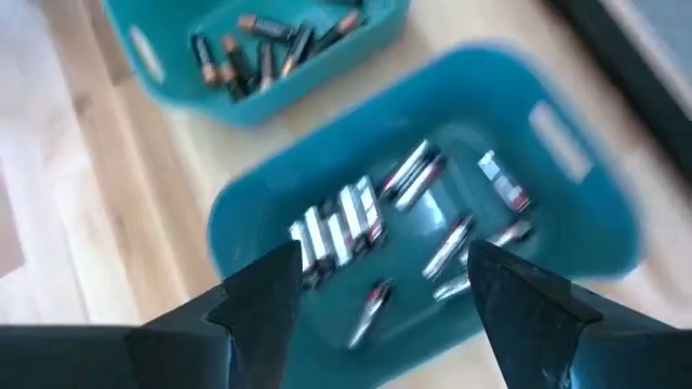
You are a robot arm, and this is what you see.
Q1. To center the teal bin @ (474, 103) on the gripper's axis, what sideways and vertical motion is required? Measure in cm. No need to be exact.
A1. To center the teal bin @ (474, 103) on the tool axis, the gripper moves 7 cm to the right and 3 cm up.

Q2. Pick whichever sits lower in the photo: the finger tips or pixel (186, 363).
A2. Pixel (186, 363) is lower in the photo.

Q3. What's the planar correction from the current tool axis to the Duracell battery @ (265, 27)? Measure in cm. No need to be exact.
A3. Move the gripper 8 cm to the left and 9 cm up.

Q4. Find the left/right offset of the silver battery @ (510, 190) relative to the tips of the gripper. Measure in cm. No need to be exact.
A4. 10 cm to the right.

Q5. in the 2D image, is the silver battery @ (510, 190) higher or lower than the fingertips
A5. The silver battery @ (510, 190) is higher in the 2D image.

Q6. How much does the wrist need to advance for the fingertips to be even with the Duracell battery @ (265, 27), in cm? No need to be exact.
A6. Roughly 23 cm ahead of the tips.

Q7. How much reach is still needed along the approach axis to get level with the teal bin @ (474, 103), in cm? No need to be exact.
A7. About 15 cm, forward only.

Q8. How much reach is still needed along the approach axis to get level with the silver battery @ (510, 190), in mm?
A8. 135 mm ahead.

